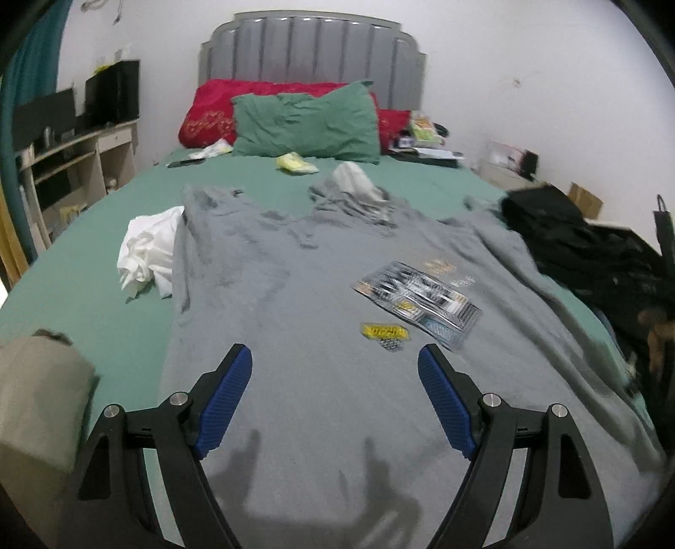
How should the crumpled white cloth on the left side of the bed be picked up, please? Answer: Pinch a raised fold and lift gently.
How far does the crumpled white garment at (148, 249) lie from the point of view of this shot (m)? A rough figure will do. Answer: 0.27
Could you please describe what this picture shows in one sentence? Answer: A two-fingered gripper is facing a bed in a bedroom, with a large grey garment spread out on it and pillows, cloths and other items around.
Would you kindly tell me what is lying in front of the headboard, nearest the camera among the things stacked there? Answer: It is a green pillow.
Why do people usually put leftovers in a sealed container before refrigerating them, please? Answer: It helps keep the food fresh and stops smells from spreading.
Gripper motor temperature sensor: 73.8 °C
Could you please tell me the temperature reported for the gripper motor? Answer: 73.8 °C.
